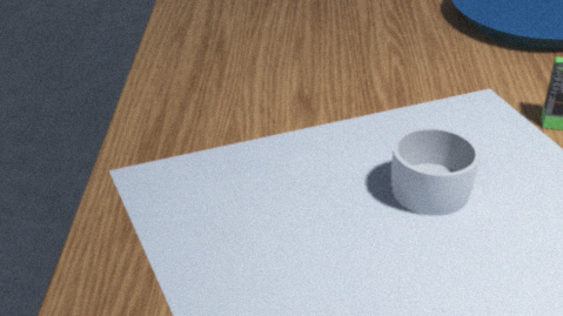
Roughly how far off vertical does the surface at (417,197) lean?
5 deg
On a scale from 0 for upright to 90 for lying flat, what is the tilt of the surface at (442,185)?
1 deg
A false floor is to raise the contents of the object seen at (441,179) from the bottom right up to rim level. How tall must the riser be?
26 mm
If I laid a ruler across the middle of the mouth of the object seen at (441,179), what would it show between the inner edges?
48 mm
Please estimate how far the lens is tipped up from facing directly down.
56 deg
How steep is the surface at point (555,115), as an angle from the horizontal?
90 deg
